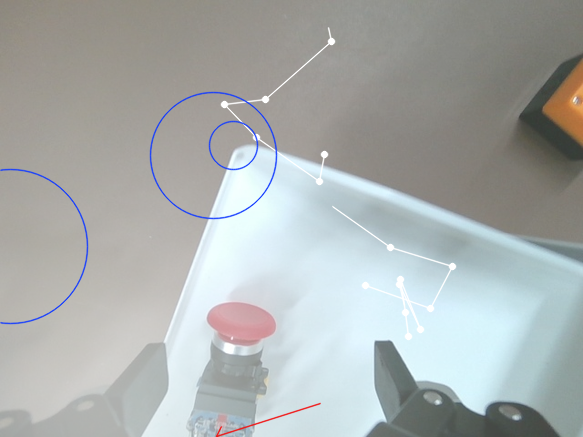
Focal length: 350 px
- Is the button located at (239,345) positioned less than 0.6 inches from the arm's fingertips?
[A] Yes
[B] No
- [B]
